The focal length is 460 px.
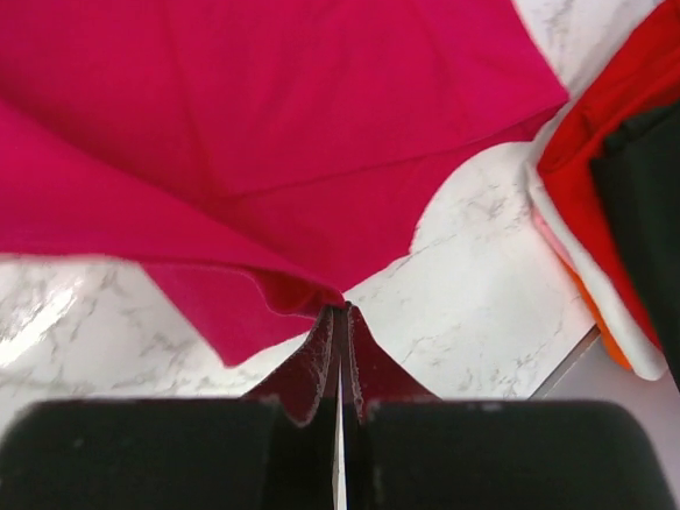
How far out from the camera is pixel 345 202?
309 mm

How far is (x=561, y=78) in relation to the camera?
37.1 cm

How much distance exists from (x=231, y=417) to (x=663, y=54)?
43.1cm

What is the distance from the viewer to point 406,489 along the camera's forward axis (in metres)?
0.030

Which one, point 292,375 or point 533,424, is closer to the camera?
point 533,424

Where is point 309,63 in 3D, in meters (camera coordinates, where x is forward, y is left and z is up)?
(0.285, 0.019, 0.120)

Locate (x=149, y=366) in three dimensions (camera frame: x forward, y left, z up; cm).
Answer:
(28.2, 11.8, -6.9)

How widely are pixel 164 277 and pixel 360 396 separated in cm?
21.6

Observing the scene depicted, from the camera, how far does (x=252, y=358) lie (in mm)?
305

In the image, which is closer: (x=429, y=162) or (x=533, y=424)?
(x=533, y=424)

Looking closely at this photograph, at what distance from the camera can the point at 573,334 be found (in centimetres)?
43.1

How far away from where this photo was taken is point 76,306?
0.260 meters

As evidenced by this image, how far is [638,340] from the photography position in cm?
37.7

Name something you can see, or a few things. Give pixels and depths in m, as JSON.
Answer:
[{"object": "crimson t-shirt", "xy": [268, 90], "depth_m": 0.275}]

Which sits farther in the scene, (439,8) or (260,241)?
(439,8)

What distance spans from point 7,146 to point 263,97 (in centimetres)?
13.3

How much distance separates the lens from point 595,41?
377 mm

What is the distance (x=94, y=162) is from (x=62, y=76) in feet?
0.157
